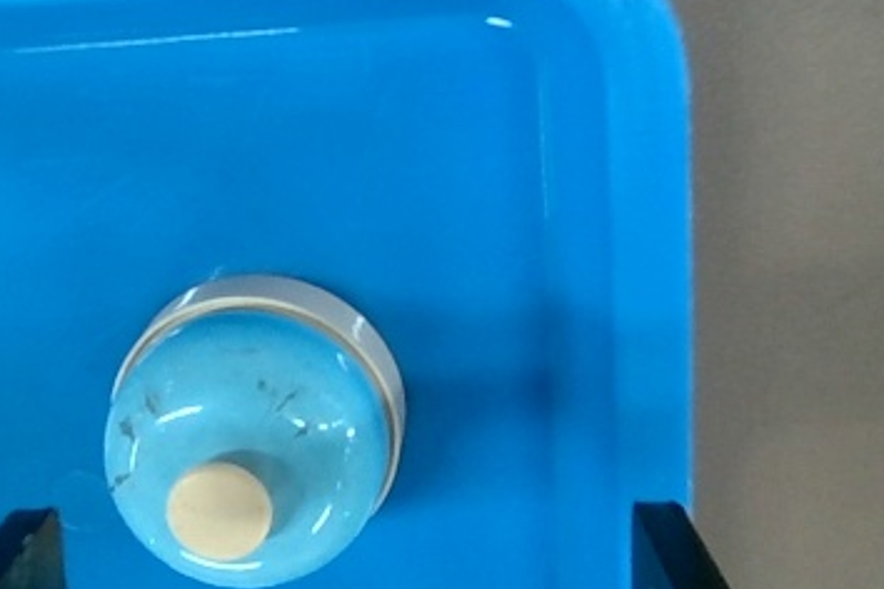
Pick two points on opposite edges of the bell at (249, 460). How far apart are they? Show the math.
Real size ≈ 6.4 cm
Edge pixels: (228, 588), (280, 275)
Size in the image = √((280 - 228)² + (588 - 275)²) = 317 px
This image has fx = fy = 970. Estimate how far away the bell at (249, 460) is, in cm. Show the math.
Depth = focal length × real size / size in the image = 970 × 6.4 / 317 = 19.6 cm
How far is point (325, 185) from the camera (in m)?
0.208
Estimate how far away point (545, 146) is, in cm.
20.1
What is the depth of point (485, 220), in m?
0.207
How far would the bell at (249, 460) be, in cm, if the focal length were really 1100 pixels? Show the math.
Depth = focal length × real size / size in the image = 1100 × 6.4 / 317 = 22.2 cm
